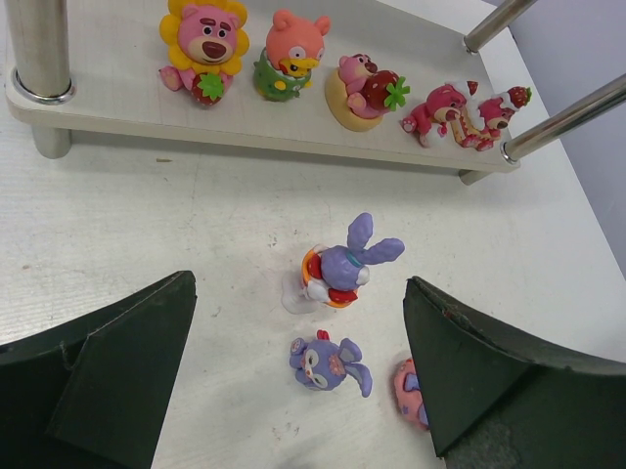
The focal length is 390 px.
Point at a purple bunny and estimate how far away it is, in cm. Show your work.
Location: (323, 363)
Endpoints: (327, 390), (334, 344)
Span in pixels = sqrt((334 - 327)^2 + (390 - 344)^2) = 47 px
True span: about 3.3 cm
Distance from the camera = focal length * true span / span in pixels = 390 * 3.3 / 47 = 27.4 cm
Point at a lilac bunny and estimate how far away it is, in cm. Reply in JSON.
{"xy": [344, 264], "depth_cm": 27.2}
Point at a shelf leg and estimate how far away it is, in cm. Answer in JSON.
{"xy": [37, 21], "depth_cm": 17.5}
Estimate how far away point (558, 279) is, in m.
0.539
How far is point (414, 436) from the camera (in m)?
0.340
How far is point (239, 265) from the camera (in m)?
0.312
